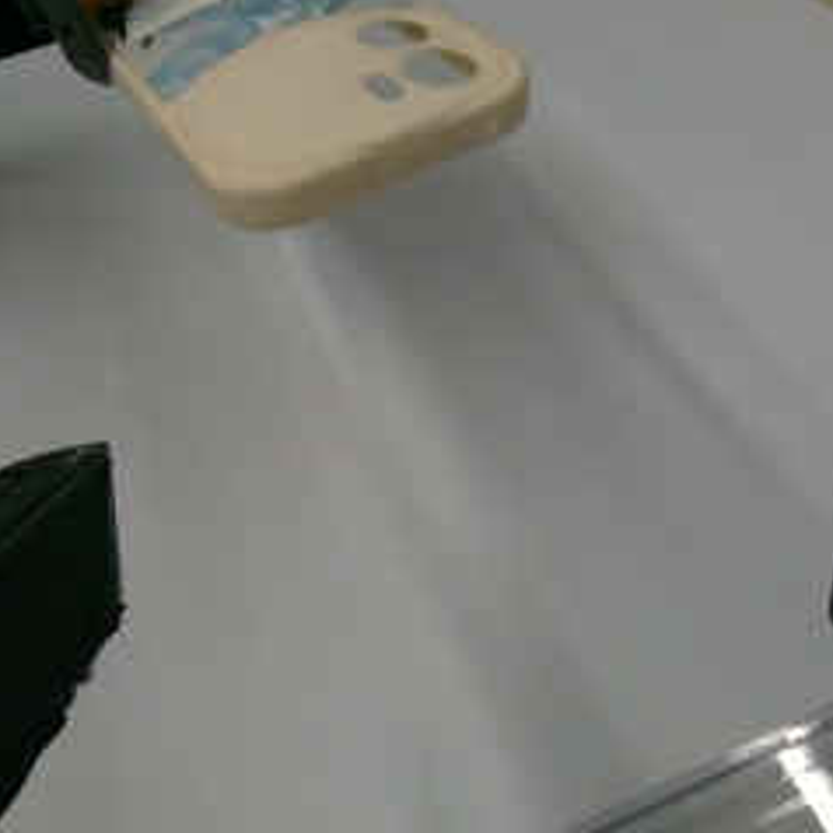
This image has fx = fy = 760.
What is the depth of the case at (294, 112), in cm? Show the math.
Real span ~ 9.0 cm
Edges: (145, 112), (523, 112)
Apparent span = 523 - 145 = 378 px
Depth = focal length * real span / apparent span = 760 * 9.0 / 378 = 18.1 cm
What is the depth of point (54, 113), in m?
0.46
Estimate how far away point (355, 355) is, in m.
0.31
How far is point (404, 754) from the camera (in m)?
0.22
